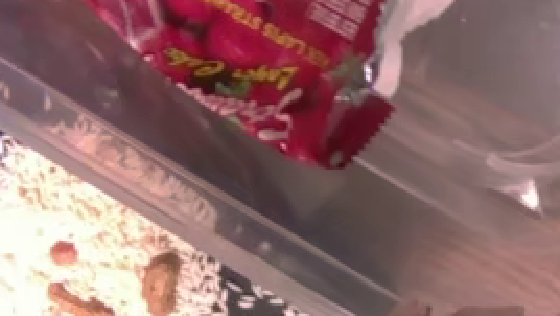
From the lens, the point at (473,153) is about 0.226 meters away.
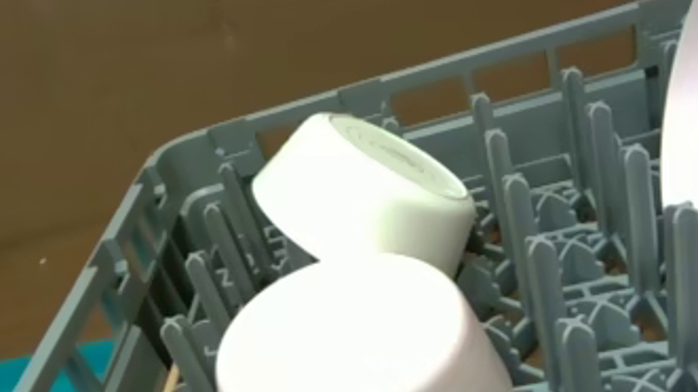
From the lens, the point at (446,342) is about 0.226 meters away.
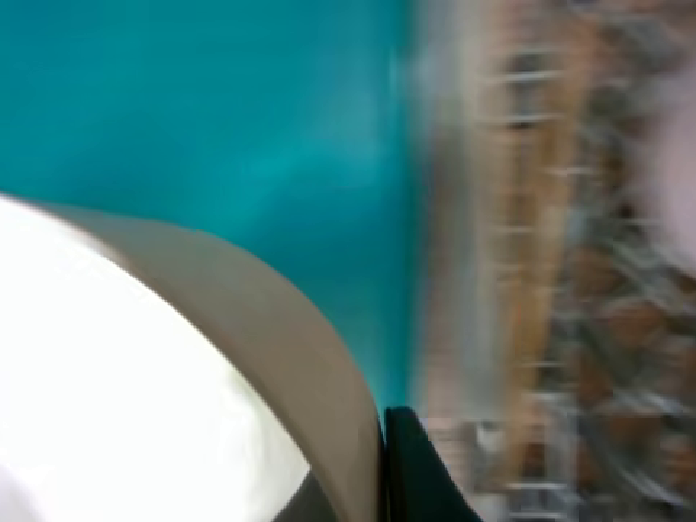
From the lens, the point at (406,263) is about 0.257 meters away.
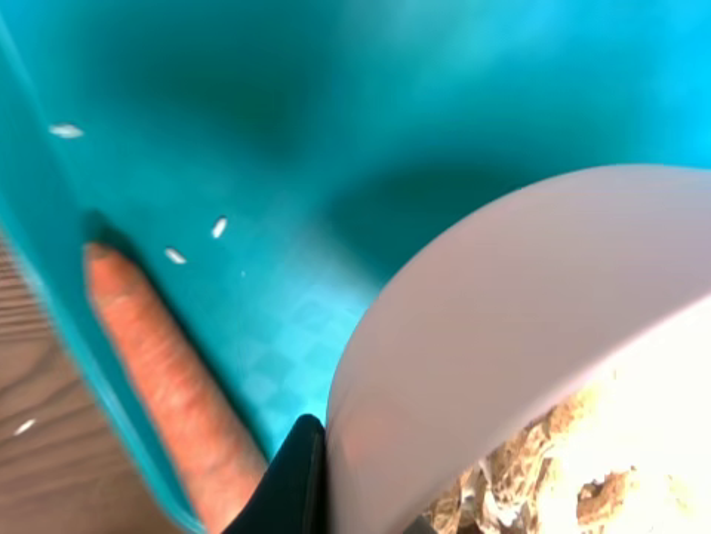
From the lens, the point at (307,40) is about 0.115 meters away.
